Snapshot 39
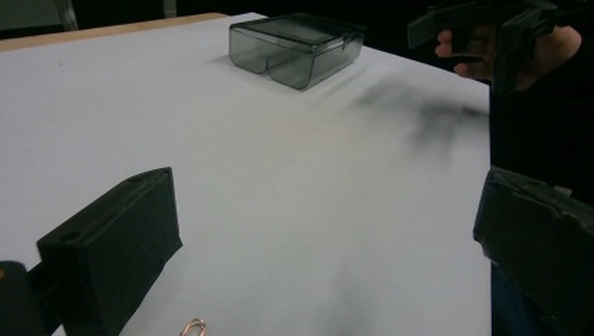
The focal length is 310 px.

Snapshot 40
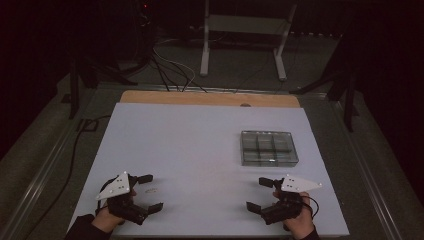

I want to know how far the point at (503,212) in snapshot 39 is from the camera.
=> around 7.1 cm
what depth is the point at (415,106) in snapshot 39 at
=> around 39.8 cm
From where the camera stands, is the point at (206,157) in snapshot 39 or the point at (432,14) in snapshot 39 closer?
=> the point at (206,157) in snapshot 39
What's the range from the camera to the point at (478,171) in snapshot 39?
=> around 29.3 cm
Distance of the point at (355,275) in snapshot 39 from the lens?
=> around 17.6 cm
